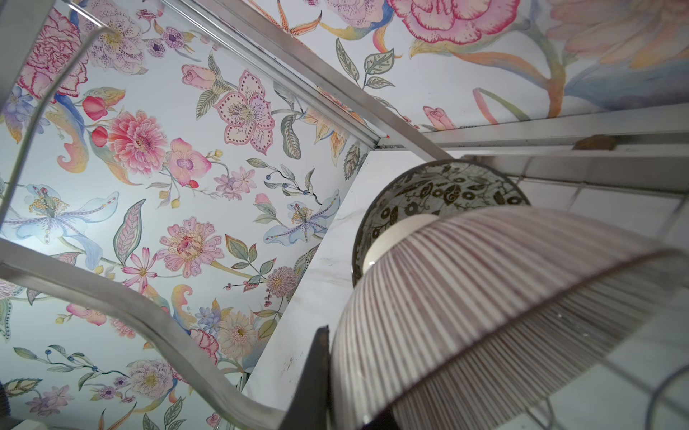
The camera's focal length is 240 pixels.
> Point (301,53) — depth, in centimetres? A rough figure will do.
16
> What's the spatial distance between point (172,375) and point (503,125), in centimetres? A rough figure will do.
93
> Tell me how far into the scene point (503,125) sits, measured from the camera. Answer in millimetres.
292
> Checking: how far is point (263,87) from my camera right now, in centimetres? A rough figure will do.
57
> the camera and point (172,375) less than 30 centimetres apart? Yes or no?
no
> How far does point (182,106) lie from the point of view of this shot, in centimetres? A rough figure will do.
55
